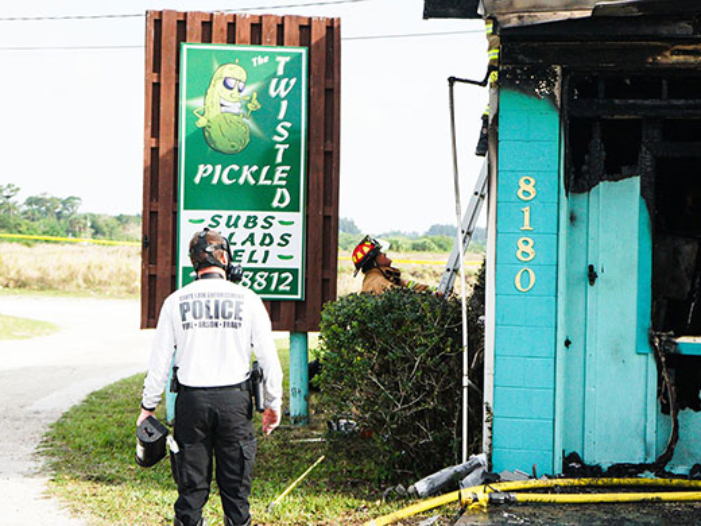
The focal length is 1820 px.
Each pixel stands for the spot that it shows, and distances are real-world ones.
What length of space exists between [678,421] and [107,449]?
21.8 ft

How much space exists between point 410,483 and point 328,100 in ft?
21.8

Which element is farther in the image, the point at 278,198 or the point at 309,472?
the point at 278,198

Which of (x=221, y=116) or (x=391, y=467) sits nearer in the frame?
(x=391, y=467)

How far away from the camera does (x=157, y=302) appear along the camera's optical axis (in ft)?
63.4

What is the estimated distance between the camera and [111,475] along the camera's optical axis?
15.1 m

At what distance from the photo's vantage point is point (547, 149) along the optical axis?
1247cm

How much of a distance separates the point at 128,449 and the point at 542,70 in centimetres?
678

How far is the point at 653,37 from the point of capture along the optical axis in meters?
12.0

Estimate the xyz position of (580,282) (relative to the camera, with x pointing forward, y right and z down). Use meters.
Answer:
(12.76, 1.61, 0.14)

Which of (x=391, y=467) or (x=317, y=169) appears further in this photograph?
(x=317, y=169)

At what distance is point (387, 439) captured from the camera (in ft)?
44.9

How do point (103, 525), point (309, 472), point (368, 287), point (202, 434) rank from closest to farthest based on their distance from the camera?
point (202, 434) < point (103, 525) < point (309, 472) < point (368, 287)

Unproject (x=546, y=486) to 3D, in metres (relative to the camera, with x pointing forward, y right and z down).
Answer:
(12.23, 1.32, 1.50)

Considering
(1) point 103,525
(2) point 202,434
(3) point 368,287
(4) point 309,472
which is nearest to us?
(2) point 202,434

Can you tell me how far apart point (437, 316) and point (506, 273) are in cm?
120

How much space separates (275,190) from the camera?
19.3m

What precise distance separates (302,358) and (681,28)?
8848 millimetres

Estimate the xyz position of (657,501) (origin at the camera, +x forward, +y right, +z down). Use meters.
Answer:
(11.87, 2.00, 1.55)

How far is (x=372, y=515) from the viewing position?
40.5 feet

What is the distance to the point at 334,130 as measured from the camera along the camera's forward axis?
19406mm

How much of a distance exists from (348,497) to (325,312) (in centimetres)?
216

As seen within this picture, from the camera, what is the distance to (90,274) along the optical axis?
7127 cm
